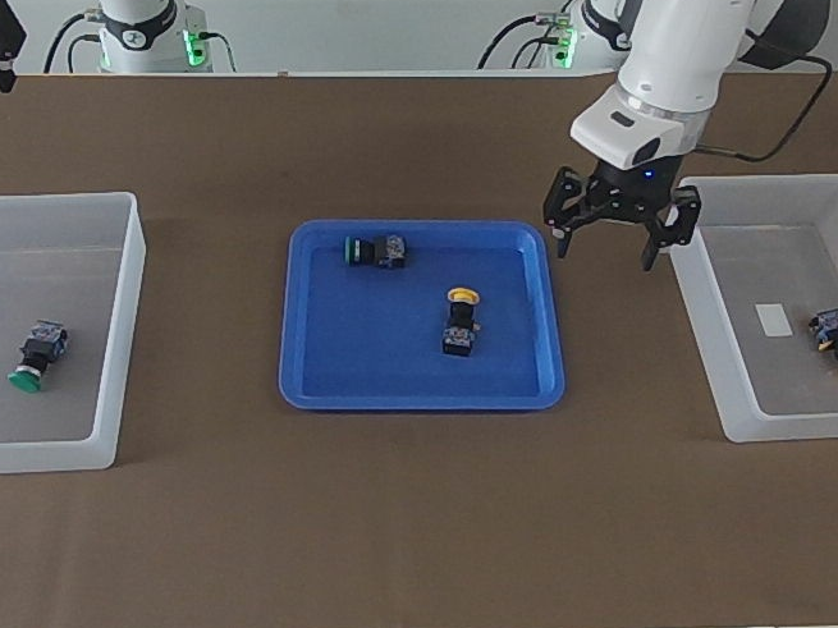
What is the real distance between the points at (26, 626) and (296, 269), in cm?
47.6
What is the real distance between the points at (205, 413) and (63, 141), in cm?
49.4
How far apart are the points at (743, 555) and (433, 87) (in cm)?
76.3
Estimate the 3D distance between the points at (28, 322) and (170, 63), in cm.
55.8
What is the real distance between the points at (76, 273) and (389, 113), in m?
0.504
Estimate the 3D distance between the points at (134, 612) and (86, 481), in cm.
15.1
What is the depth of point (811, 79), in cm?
125.2
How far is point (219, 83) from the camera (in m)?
1.229
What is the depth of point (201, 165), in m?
1.132
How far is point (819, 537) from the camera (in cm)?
84.6
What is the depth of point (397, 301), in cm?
100.2
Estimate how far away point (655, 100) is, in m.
0.675
